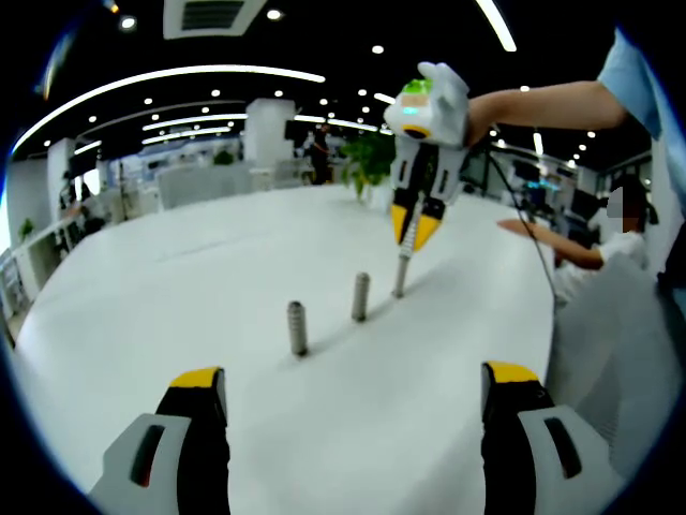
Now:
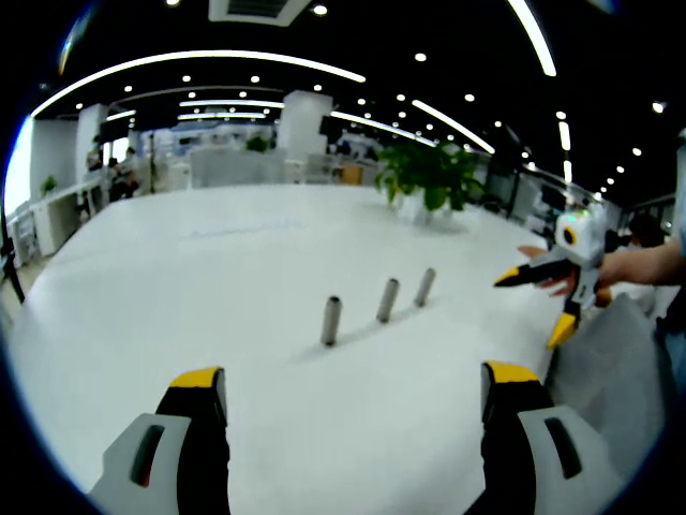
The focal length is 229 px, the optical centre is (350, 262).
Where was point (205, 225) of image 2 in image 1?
[174, 246]
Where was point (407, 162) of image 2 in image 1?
[371, 152]
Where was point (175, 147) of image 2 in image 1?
[144, 172]
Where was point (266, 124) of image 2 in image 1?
[232, 137]
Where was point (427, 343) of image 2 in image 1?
[409, 337]
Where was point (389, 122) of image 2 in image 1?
[354, 119]
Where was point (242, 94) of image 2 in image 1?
[205, 110]
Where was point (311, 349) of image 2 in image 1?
[284, 359]
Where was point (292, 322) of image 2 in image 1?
[262, 334]
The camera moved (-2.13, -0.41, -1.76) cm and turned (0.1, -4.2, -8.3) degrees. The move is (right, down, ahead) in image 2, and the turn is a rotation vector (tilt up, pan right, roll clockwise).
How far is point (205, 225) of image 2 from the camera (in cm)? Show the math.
Match in image 1: (174, 246)
Lens distortion: too large to triangulate
Depth ≈ 45.7 cm
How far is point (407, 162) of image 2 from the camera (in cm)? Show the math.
Match in image 1: (371, 152)
Lens distortion: too large to triangulate
Depth ≈ 66.3 cm
